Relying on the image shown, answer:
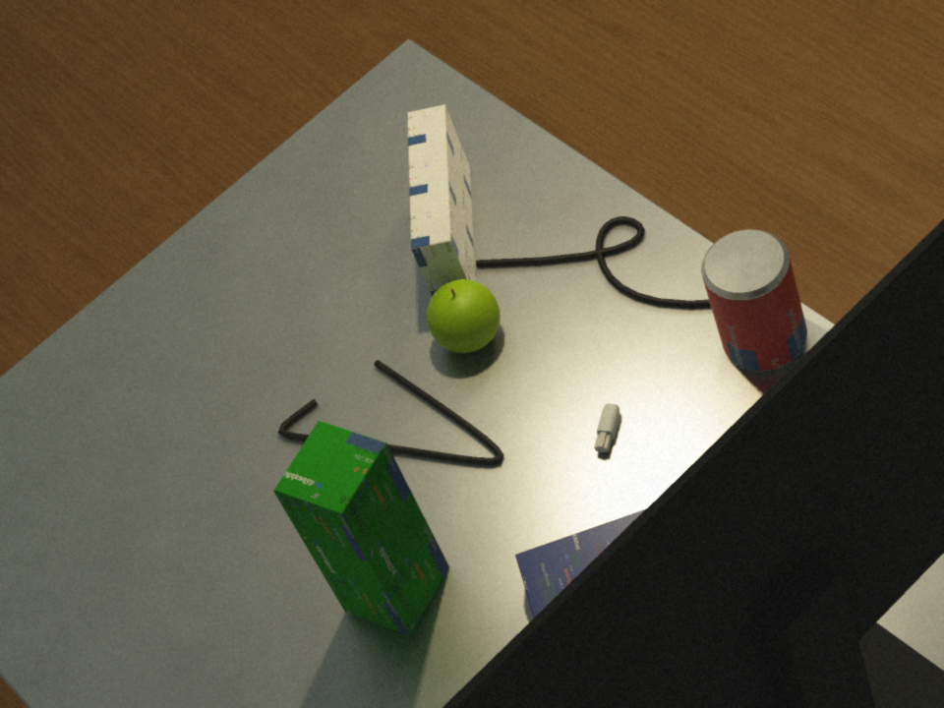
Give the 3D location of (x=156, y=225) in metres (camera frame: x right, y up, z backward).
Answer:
(-0.432, 0.176, -3.205)

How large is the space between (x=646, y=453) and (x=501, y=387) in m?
0.157

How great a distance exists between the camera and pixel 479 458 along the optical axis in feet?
6.626

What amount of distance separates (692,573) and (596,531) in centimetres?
44.3

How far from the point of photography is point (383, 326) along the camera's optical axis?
2145 mm

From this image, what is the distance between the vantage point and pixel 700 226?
2.955 m

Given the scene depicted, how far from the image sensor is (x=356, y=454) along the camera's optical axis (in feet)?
5.980

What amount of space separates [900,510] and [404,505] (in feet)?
1.420

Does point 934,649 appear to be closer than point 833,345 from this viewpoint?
No

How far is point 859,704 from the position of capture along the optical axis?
5.477 feet

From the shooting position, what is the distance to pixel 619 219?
214.0 cm

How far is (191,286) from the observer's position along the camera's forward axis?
223.7cm

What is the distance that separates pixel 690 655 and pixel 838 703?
0.585 ft

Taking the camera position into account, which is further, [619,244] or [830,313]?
[830,313]

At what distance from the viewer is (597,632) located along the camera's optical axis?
142.1cm

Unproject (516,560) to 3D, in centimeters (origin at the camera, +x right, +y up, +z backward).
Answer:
(3.7, -16.8, -191.1)

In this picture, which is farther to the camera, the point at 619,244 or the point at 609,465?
the point at 619,244
